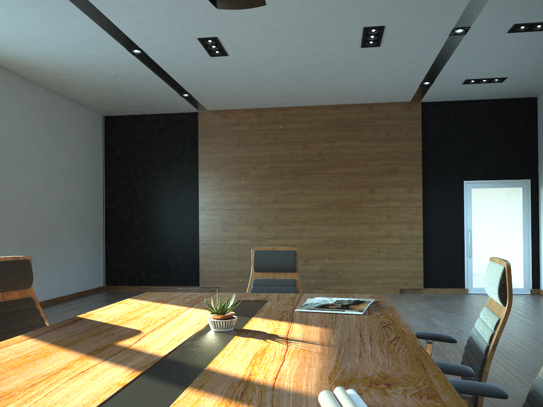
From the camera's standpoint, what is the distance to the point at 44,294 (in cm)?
795

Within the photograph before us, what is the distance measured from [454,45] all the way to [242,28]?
113 inches

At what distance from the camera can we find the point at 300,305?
9.58 ft

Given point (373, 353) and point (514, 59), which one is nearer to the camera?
point (373, 353)

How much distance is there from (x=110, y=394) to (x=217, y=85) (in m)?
7.16

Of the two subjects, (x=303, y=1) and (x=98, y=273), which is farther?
(x=98, y=273)

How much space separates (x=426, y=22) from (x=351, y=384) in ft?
17.4

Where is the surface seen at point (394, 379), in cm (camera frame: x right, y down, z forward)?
(39, 49, 148)

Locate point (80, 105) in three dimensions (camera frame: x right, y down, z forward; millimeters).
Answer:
(-3711, -2331, 9119)

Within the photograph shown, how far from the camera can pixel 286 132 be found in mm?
9385

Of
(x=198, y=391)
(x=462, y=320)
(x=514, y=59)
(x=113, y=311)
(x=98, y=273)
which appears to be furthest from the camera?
(x=98, y=273)

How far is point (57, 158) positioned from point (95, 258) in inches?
89.5

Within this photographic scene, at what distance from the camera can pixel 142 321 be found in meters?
2.44

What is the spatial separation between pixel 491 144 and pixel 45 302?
8.56 m

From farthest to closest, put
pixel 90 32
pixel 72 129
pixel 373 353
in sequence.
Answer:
1. pixel 72 129
2. pixel 90 32
3. pixel 373 353

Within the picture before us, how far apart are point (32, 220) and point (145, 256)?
8.67 feet

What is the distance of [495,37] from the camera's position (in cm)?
604

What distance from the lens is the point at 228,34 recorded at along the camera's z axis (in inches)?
231

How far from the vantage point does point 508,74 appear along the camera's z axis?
7.52 meters

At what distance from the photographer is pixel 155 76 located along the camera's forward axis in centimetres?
744

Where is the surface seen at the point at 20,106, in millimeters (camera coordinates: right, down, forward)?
(-3951, -1877, 7407)

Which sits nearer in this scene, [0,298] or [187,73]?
[0,298]

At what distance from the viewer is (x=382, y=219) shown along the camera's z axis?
9.11 metres
